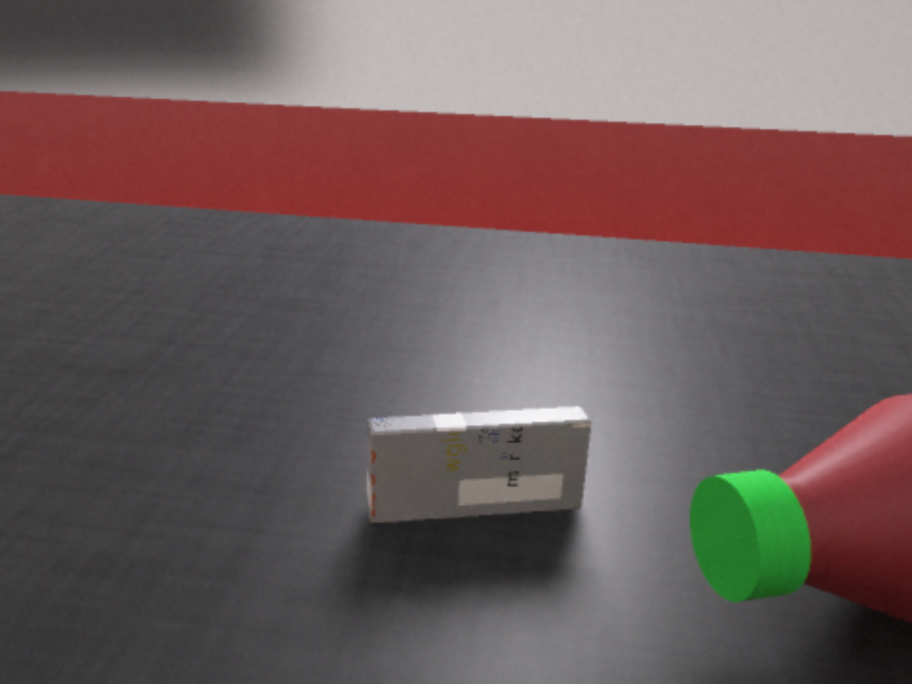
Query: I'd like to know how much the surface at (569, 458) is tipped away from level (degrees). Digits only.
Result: 90
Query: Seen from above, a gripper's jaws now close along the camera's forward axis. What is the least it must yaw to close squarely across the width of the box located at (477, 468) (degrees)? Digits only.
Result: 12
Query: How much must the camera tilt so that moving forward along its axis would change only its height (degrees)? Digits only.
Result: 66
